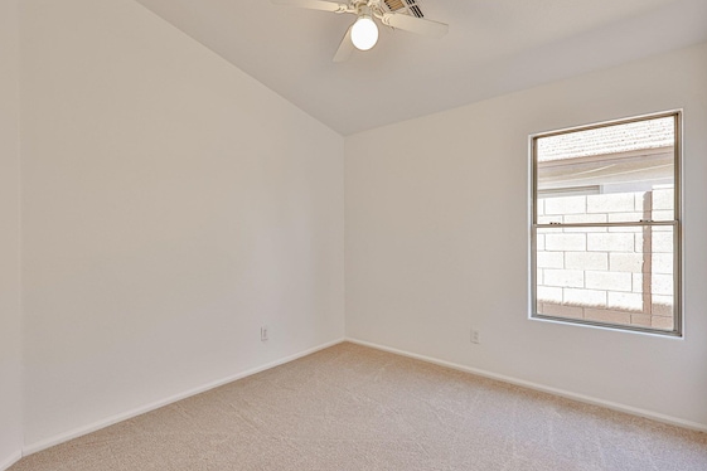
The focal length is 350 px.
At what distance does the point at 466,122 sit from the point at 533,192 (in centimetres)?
85

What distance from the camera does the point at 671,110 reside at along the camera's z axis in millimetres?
2424

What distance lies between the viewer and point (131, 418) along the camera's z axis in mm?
2341

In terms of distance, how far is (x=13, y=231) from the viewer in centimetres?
188

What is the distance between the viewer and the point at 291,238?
3589mm

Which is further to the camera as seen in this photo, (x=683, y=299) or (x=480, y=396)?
(x=480, y=396)

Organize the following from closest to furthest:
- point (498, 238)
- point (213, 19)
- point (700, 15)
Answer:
point (700, 15), point (213, 19), point (498, 238)

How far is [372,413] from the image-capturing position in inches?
97.6

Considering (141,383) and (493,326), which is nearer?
(141,383)

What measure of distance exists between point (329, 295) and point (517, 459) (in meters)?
2.41

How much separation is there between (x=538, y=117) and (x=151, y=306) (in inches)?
131

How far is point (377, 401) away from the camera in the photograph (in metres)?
2.67

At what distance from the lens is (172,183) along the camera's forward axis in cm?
263

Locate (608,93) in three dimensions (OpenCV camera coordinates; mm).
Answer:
(1809, -1010, 2626)

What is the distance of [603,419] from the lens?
2433 millimetres

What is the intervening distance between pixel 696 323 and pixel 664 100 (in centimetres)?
145

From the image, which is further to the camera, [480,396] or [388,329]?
[388,329]

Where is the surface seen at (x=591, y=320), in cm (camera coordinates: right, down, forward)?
(181, 65, 279)

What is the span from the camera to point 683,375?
2366 millimetres

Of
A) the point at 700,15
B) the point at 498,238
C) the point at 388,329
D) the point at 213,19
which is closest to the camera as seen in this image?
the point at 700,15

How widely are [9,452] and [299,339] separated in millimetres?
2239

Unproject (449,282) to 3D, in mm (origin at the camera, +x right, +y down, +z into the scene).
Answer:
(897, 450, 3401)

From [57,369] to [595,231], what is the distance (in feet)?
12.4
